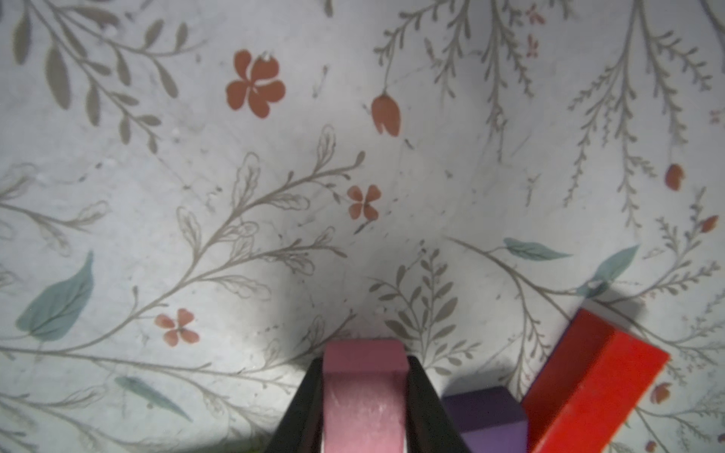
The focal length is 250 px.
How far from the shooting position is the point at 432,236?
88 millimetres

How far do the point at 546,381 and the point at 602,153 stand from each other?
0.085m

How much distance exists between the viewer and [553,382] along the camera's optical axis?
10.2 cm

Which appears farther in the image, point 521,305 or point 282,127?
point 521,305

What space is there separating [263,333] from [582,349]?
4.72 inches

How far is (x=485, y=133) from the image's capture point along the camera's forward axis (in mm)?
82

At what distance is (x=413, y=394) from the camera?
0.076 meters

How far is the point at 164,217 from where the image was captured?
0.078m

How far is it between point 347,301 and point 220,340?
0.152 feet

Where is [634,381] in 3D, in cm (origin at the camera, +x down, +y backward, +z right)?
(5.4, -9.5, 10.2)

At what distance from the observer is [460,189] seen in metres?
0.086

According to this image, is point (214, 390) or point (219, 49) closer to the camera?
point (219, 49)

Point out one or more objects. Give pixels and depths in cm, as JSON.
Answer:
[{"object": "pink block", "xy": [364, 396], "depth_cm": 8.1}, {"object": "purple block", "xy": [484, 415], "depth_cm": 9.7}]

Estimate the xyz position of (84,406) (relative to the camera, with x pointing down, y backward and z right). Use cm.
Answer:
(5.9, -8.9, -9.8)

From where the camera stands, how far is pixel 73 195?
74 mm

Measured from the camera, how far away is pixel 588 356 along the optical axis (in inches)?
3.71

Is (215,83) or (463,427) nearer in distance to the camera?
(215,83)

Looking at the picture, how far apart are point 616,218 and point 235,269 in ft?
0.455
